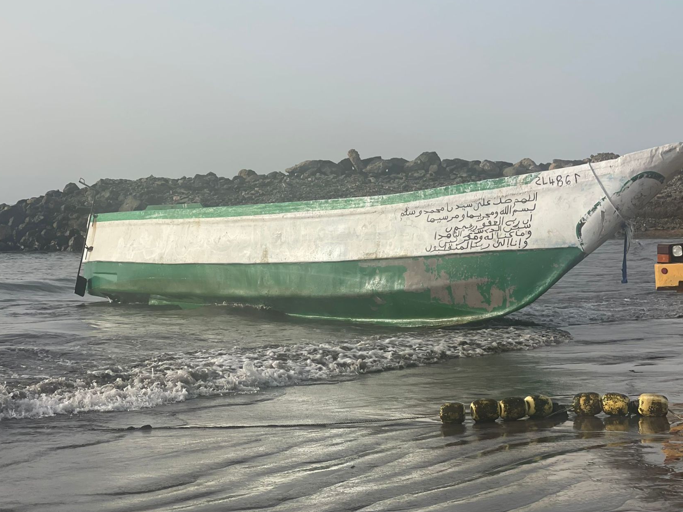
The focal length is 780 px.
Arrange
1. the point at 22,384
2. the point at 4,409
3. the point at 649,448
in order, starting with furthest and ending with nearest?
the point at 22,384, the point at 4,409, the point at 649,448

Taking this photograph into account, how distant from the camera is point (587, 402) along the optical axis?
520cm

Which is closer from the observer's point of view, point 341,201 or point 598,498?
point 598,498

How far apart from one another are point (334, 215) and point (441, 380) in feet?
17.5

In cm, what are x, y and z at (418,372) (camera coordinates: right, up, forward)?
(78, -117, 780)

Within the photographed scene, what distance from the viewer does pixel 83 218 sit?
4592 cm

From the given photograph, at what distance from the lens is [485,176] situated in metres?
55.5

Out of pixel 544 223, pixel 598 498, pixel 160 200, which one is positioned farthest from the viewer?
pixel 160 200

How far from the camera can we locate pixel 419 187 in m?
50.7

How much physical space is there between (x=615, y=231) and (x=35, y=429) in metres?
7.21

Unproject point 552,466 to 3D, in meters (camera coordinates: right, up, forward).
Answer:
(1.08, -1.08, 3.98)

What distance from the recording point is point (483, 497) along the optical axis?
11.6ft

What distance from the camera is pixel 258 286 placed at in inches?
528

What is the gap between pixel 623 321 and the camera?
11475 mm

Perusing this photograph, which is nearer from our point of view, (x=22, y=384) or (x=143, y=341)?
(x=22, y=384)

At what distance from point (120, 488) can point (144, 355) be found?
17.7 ft

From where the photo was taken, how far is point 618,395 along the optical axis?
5.17m

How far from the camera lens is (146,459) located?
4.57 metres

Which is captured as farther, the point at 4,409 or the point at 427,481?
the point at 4,409

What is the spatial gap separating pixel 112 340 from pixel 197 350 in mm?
1924

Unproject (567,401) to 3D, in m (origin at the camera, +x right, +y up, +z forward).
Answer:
(1.68, -1.08, 5.77)

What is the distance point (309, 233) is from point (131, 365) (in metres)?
4.71

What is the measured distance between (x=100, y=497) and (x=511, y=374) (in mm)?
4425
